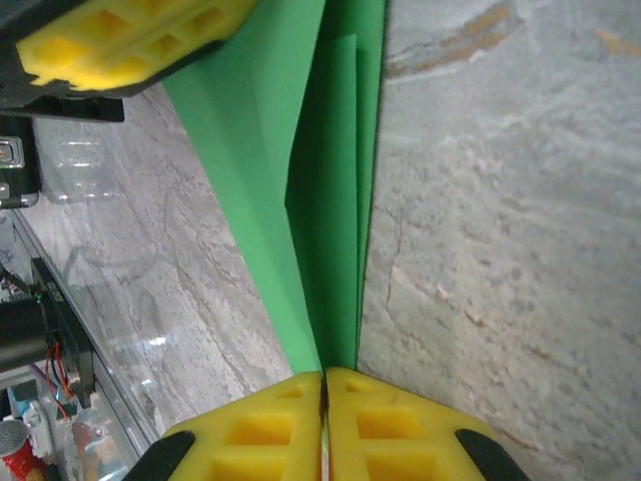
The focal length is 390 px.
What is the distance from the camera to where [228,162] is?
111 millimetres

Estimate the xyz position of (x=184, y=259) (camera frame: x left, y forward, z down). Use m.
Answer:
(0.054, 0.153, 0.007)

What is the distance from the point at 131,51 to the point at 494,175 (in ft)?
0.27

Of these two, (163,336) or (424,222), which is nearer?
(424,222)

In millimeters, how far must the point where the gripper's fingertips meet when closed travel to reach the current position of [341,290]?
26

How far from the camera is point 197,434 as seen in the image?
6.4 cm

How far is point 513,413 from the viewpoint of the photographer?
0.07 m

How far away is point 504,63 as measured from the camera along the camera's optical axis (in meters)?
0.06

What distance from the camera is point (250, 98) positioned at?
0.10m

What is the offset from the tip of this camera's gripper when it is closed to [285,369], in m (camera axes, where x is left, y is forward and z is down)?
(0.012, 0.021, 0.002)

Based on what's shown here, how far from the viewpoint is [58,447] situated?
0.60 m

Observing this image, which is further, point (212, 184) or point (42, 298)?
point (42, 298)

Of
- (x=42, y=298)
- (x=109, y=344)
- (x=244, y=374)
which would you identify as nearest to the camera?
(x=244, y=374)

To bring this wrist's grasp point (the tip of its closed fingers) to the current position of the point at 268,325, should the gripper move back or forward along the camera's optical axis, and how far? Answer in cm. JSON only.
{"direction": "forward", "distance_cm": 2.3}

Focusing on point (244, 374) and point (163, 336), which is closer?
point (244, 374)

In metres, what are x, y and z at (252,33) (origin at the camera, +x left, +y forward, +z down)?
(0.016, 0.090, -0.048)

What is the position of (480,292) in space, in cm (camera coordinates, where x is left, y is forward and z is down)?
(-2.7, 6.7, 0.9)

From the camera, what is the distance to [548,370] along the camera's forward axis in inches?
2.37

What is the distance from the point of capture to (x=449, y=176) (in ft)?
0.22

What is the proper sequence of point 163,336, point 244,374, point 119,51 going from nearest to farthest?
point 119,51, point 244,374, point 163,336

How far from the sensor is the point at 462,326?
0.229 feet

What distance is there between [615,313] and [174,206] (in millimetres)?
141

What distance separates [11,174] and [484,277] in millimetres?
411

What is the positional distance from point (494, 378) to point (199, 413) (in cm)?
13.9

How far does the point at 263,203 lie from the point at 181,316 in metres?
0.09

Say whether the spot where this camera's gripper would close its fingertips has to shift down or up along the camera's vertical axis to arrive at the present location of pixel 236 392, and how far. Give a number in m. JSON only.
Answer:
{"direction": "down", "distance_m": 0.018}

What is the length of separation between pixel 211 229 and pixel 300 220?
0.171 feet
